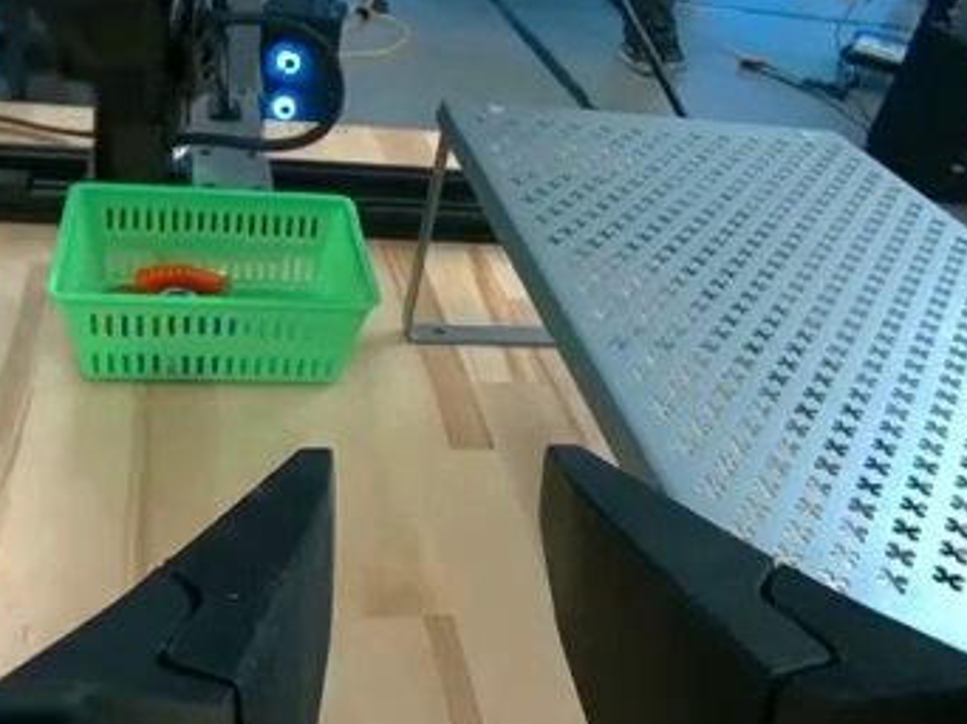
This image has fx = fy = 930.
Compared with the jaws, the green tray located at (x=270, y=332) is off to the left.
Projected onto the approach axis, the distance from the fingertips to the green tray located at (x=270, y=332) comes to 320 mm.
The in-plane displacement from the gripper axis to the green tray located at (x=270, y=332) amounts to 58 mm left and 94 mm down.
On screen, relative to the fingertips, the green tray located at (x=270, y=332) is higher.
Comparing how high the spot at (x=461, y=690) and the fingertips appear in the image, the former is lower.
